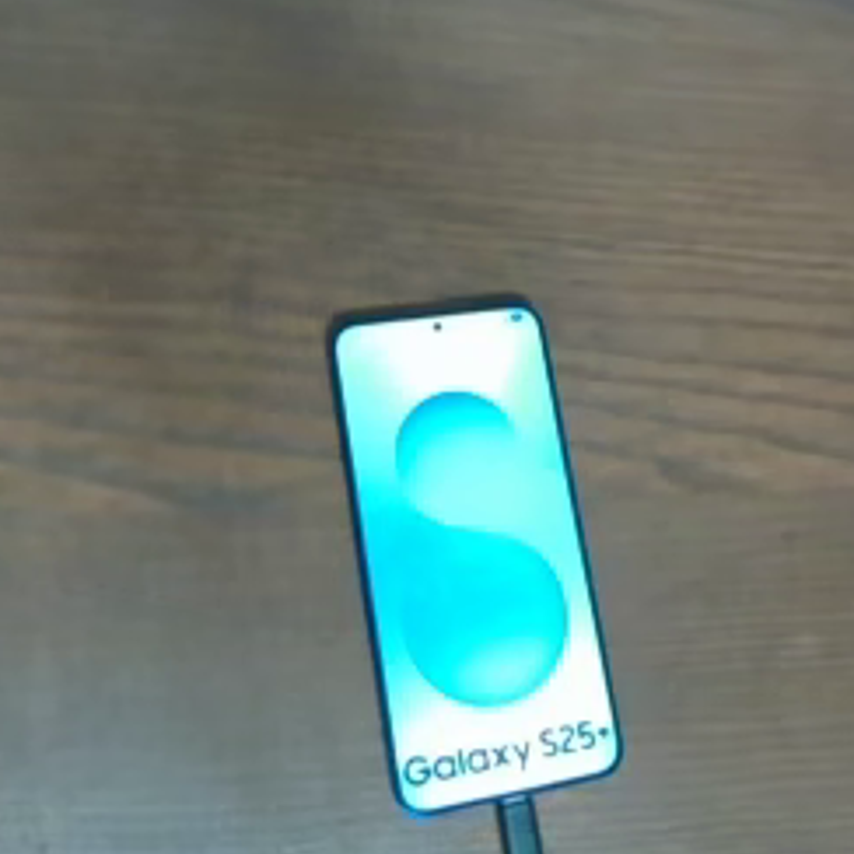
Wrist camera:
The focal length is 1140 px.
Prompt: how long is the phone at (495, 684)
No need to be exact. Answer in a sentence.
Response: The span of the phone at (495, 684) along its longest direction is 16 centimeters.

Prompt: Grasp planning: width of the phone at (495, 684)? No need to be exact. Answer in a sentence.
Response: Edge to edge, the phone at (495, 684) spans 7 centimeters.

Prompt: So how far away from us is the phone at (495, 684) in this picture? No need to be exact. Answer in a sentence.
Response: The distance between the lens and the phone at (495, 684) is 36 centimeters.

